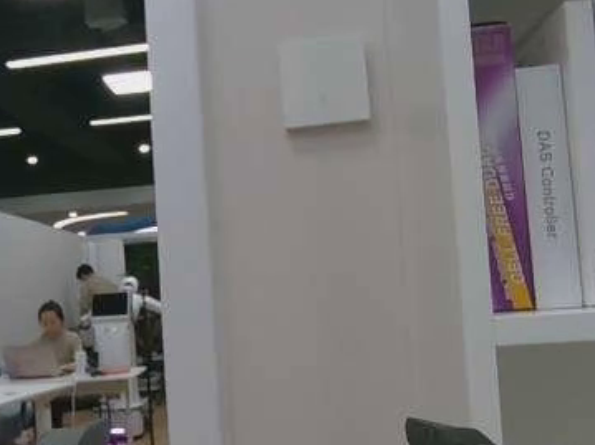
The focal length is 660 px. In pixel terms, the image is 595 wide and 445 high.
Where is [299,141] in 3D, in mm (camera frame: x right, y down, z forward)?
(-1, -82, 676)

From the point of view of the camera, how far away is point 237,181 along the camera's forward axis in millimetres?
674

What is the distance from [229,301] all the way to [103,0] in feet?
17.69

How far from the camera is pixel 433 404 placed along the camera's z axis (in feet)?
2.10

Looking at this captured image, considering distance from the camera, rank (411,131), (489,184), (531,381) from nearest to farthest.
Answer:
1. (489,184)
2. (531,381)
3. (411,131)

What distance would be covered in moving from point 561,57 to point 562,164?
7.7cm

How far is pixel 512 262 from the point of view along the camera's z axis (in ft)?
1.53

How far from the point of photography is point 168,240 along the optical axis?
26.19 inches

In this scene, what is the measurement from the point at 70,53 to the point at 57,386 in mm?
3440

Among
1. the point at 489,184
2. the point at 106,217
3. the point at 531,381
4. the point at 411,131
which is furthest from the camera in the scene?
the point at 106,217

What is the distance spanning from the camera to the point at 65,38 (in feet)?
19.01

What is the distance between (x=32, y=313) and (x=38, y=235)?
2.660ft

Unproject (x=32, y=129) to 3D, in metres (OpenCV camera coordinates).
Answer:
(-2.706, -0.950, 6.456)

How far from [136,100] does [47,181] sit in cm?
124.8

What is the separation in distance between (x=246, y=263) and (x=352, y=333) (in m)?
0.13

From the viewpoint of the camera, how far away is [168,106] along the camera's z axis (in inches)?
26.60

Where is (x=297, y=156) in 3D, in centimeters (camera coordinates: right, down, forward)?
(-0.2, -6.6, 67.4)

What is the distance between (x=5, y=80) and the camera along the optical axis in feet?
20.33

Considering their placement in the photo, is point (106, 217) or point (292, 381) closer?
point (292, 381)

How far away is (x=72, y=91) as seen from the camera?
262.07 inches

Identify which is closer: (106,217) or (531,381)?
(531,381)

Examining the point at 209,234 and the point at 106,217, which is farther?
the point at 106,217

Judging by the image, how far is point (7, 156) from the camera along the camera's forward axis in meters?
6.53
